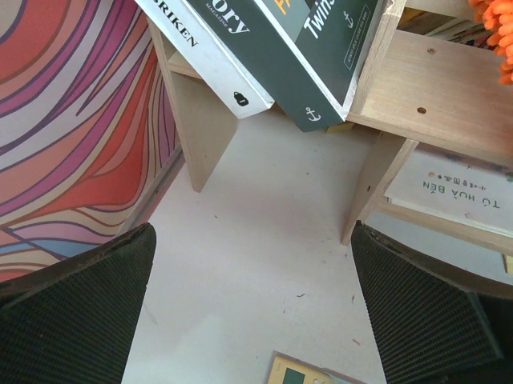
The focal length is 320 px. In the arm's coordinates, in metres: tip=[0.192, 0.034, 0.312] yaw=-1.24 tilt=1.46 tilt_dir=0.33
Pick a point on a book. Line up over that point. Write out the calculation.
Book: at (175, 18)
Spot straight below the gripper: (248, 335)
Gap right in the picture: about -0.052 m
Gap up in the picture: about 0.144 m
Picture right, in the arm's axes = (cos(yaw), sin(yaw)) = (cos(-1.24), sin(-1.24)) = (0.325, -0.946)
Picture up, in the arm's axes = (-sin(yaw), cos(yaw)) = (0.946, 0.325)
Move = gap right * picture right + gap up * picture up = -0.052 * (0.325, -0.946) + 0.144 * (0.946, 0.325) = (0.119, 0.096) m
New position = tip + move = (0.192, 0.034) + (0.119, 0.096) = (0.311, 0.130) m
Length of the move = sqrt(0.119^2 + 0.096^2) = 0.153 m
Already lined up (within 0.02 m)? 0.153 >= 0.02, so no
